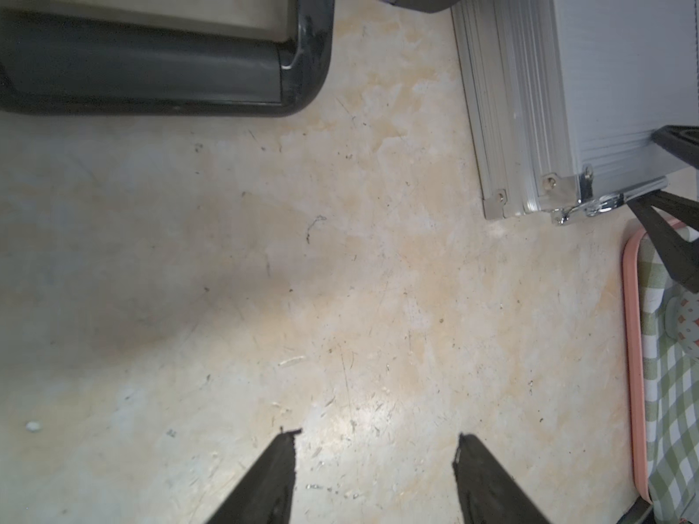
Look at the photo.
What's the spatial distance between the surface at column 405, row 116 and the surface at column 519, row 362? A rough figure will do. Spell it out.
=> Nineteen centimetres
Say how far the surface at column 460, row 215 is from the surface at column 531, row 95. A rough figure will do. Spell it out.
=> Seven centimetres
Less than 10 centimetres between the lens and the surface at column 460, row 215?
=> No
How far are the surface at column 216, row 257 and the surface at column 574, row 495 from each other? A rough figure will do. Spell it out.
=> Thirty-seven centimetres
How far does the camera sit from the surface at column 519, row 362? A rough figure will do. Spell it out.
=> Twenty-three centimetres
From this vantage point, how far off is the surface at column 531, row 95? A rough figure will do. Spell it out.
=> Seventeen centimetres
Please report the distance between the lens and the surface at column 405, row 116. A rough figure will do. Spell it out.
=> Eighteen centimetres
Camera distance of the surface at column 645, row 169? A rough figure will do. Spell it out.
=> Nineteen centimetres
